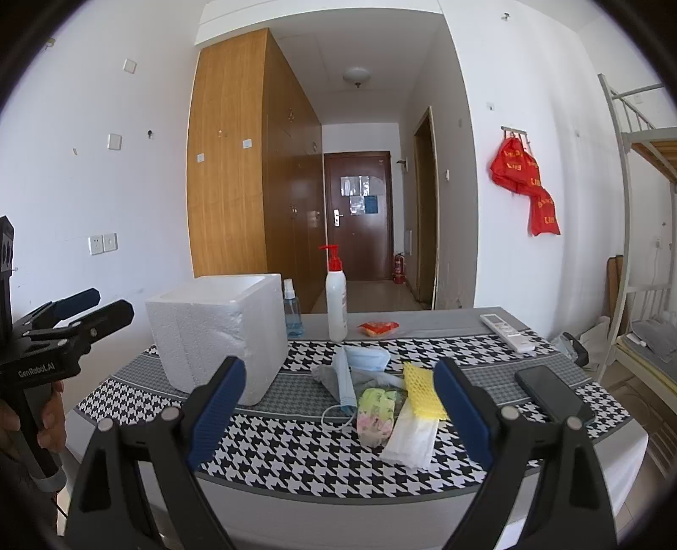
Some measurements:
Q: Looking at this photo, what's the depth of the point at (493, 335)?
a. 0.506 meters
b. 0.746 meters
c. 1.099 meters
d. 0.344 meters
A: a. 0.506 meters
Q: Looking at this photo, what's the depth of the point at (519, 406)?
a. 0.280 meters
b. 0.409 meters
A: a. 0.280 meters
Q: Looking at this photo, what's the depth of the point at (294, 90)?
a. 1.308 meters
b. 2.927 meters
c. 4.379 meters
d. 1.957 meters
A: d. 1.957 meters
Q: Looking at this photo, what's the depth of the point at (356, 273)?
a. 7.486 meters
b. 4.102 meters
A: b. 4.102 meters
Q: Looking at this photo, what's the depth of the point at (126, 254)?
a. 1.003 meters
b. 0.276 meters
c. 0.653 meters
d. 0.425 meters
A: a. 1.003 meters
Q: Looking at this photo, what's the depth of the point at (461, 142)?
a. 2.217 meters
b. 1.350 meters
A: b. 1.350 meters
